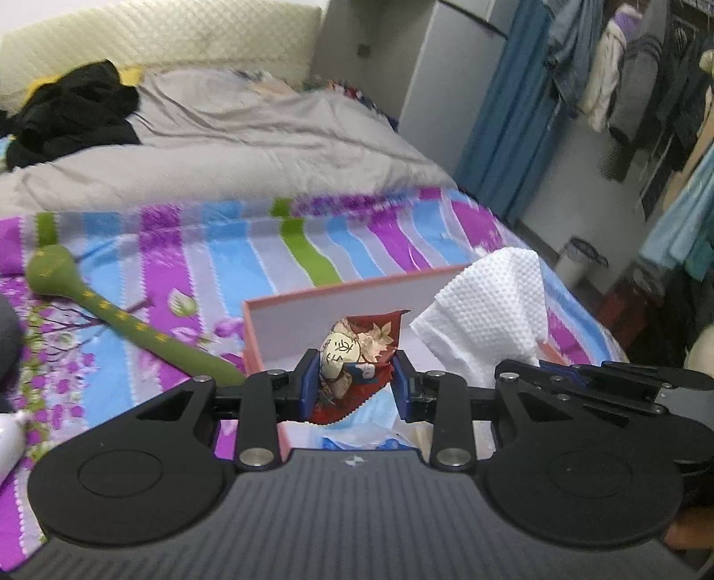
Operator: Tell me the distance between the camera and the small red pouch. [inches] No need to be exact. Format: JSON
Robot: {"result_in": 5}
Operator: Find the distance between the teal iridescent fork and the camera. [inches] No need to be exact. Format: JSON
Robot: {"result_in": null}
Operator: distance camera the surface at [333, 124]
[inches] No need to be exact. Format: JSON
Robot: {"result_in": 39}
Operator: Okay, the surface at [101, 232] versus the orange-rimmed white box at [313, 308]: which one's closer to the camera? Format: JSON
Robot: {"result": "orange-rimmed white box at [313, 308]"}
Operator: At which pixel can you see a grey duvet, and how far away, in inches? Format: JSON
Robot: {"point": [250, 147], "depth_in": 27}
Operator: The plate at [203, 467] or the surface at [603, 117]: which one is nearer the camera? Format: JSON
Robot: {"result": null}
